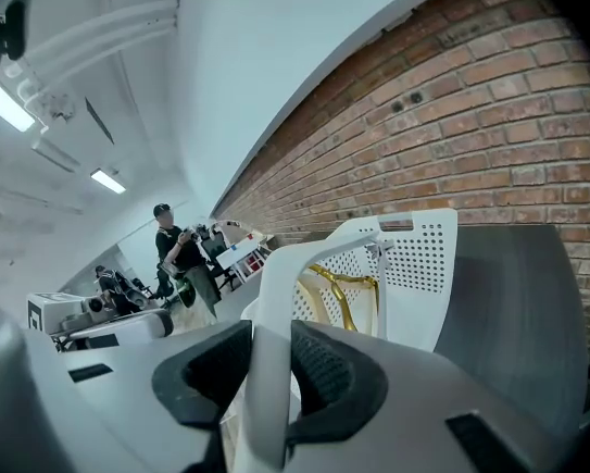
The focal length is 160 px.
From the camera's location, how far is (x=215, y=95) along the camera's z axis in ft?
2.71

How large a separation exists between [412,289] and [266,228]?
5.098 ft

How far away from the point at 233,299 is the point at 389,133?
0.99 m

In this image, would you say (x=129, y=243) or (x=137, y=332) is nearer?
(x=137, y=332)

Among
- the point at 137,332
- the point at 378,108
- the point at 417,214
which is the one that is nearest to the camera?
the point at 137,332

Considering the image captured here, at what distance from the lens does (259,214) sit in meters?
1.73

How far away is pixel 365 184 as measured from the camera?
27.35 inches

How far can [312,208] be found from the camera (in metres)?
1.05

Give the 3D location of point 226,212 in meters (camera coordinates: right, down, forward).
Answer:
(-1.244, -0.445, 2.813)

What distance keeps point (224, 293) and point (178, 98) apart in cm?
299.4

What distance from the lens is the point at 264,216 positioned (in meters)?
1.66

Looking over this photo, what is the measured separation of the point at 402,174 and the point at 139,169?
4457 millimetres

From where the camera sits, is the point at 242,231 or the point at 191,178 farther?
the point at 191,178

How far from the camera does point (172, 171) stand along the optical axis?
10.564ft

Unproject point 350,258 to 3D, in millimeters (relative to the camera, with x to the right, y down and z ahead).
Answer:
(146, 56, 427)

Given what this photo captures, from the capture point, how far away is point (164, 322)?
10.4 cm

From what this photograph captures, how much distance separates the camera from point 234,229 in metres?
2.87

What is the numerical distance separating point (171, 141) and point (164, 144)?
0.14 metres

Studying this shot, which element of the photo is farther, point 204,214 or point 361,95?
point 204,214

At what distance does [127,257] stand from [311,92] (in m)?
4.82

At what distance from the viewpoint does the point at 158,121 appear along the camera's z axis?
174.2cm

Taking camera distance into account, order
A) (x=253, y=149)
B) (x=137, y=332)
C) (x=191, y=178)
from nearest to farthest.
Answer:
(x=137, y=332)
(x=253, y=149)
(x=191, y=178)

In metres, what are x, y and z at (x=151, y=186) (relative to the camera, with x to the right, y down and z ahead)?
(-3.431, -1.252, 2.999)
